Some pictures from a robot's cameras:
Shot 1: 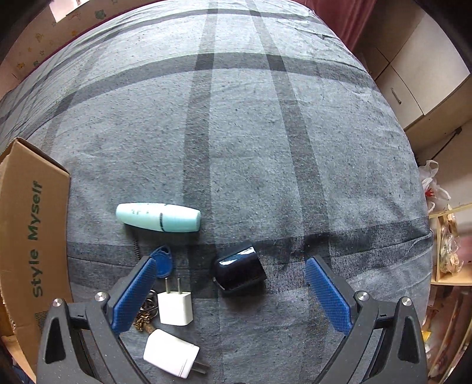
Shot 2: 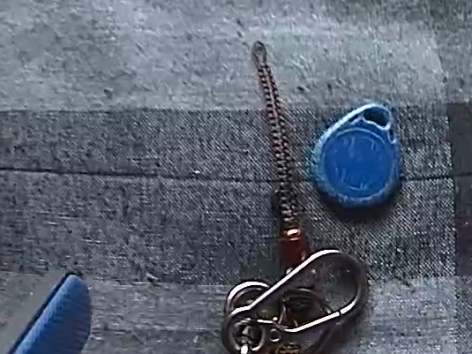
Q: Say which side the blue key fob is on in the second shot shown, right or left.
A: Right
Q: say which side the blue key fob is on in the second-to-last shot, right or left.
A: Left
